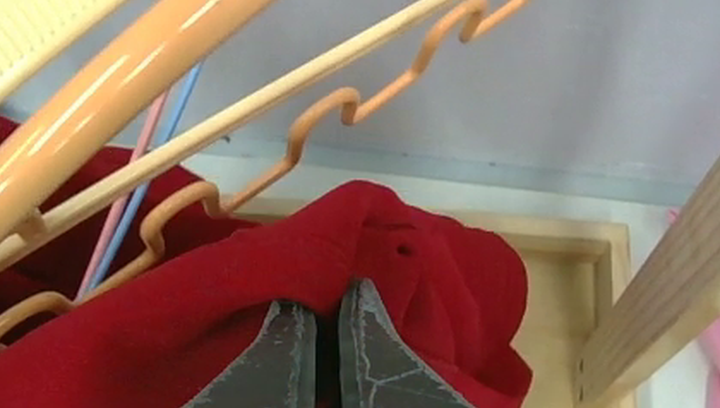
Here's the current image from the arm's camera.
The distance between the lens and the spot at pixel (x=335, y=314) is 125mm.
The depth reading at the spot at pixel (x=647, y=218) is 625mm.
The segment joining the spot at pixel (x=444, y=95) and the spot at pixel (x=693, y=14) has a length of 188mm.
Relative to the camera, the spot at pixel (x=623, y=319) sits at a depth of 446mm.
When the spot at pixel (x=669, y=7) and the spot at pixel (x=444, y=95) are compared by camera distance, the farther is the spot at pixel (x=444, y=95).
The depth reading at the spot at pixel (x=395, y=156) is 674mm.
